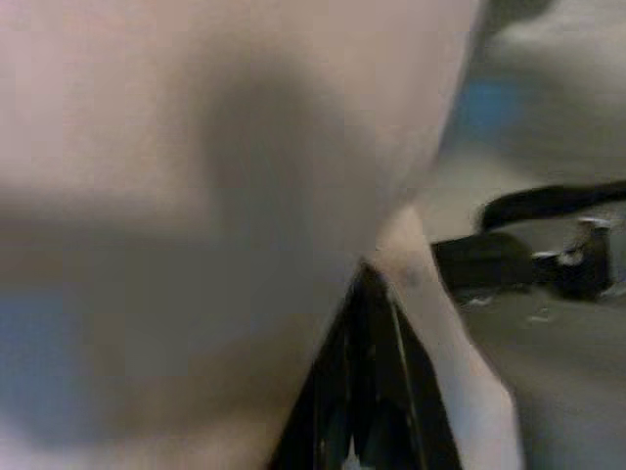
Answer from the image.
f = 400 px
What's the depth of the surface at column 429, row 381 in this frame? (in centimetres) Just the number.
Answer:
7.4
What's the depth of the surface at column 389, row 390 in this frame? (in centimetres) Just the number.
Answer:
6.9
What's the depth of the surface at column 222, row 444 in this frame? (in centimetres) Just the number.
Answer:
7.1
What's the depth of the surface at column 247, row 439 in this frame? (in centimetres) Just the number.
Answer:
7.1
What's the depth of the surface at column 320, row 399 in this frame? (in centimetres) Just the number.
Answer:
6.7
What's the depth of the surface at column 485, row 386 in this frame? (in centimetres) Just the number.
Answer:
12.3
